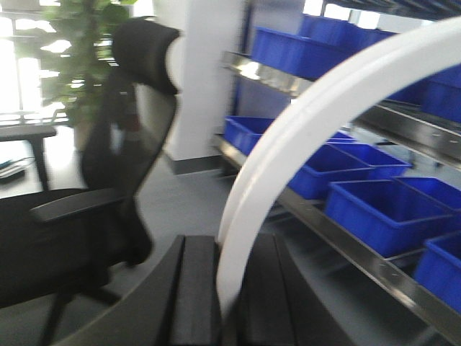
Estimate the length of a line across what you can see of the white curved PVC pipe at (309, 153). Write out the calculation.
Physical size ≈ 6.9 cm
Edges: (222, 248), (429, 25)
Size in the image = √((429 − 222)² + (248 − 25)²) = 304 px
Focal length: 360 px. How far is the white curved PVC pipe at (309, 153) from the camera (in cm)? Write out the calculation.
Depth = focal length × physical size ÷ size in the image = 360 × 6.9 ÷ 304 = 8.2 cm
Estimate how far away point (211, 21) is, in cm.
203.0
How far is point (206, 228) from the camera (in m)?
1.953
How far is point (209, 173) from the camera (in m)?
2.518
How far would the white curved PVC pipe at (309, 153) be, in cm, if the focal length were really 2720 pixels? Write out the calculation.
Depth = focal length × physical size ÷ size in the image = 2720 × 6.9 ÷ 304 = 61.7 cm
